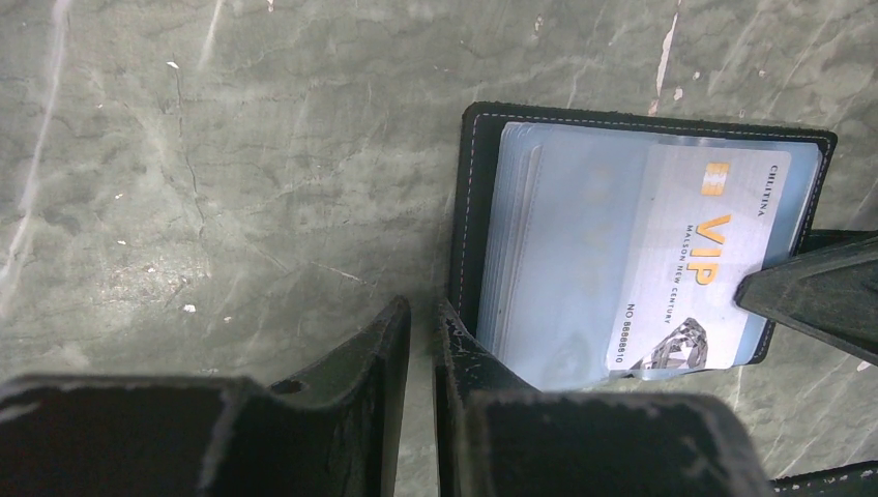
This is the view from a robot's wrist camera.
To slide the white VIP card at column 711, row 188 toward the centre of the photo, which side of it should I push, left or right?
right
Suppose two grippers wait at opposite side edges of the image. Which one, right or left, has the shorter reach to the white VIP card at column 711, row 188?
right
